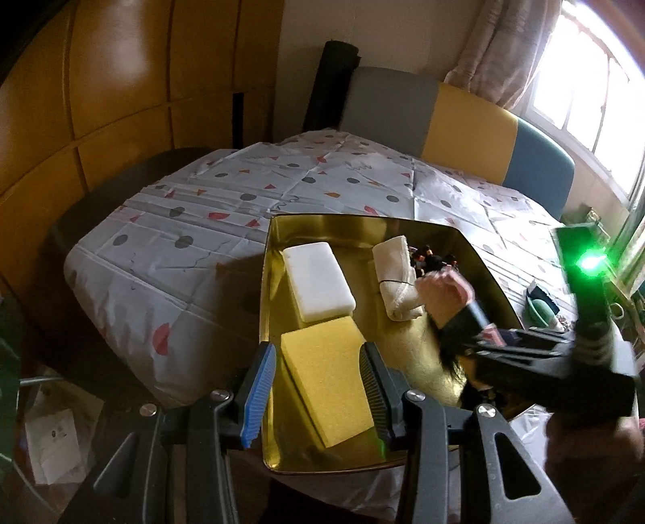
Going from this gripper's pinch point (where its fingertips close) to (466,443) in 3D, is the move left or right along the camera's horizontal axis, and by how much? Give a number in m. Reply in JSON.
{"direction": "right", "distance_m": 0.051}

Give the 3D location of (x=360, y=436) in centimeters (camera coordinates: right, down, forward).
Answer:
(3.7, 13.0, 17.8)

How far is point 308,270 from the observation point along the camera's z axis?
273mm

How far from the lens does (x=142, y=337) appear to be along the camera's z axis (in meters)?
0.217

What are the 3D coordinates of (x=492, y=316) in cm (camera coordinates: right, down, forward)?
(22.0, 4.3, 25.2)

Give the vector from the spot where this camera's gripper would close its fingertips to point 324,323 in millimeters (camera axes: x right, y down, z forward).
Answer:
(7, 2, 87)

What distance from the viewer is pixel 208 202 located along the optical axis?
400 millimetres

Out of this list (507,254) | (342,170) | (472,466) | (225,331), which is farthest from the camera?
(342,170)

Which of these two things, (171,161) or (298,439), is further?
(171,161)

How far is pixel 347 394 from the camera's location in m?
0.174

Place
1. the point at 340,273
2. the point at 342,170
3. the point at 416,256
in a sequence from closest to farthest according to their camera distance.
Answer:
the point at 340,273
the point at 416,256
the point at 342,170

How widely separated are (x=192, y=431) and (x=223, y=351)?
0.571 ft

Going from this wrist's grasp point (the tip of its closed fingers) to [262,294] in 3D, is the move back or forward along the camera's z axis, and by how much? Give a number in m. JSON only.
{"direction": "forward", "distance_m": 0.080}

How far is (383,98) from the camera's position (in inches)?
31.61

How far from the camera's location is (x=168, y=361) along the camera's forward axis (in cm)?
20.4

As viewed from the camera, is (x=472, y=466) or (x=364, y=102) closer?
(x=472, y=466)

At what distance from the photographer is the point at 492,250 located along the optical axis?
41.2 cm

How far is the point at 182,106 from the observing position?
0.659m

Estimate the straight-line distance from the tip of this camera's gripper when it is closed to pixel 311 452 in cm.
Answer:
10.9

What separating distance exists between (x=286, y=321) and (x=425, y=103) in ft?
3.358

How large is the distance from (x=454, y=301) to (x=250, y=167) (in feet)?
1.684

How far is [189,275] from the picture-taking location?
0.922 ft

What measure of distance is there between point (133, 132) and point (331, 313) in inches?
33.48

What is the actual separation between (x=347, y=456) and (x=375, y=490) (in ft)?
0.140

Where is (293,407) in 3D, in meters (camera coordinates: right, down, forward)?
(-0.020, 0.107, 0.192)

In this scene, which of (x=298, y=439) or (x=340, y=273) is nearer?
(x=298, y=439)

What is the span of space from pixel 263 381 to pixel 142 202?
0.495 meters
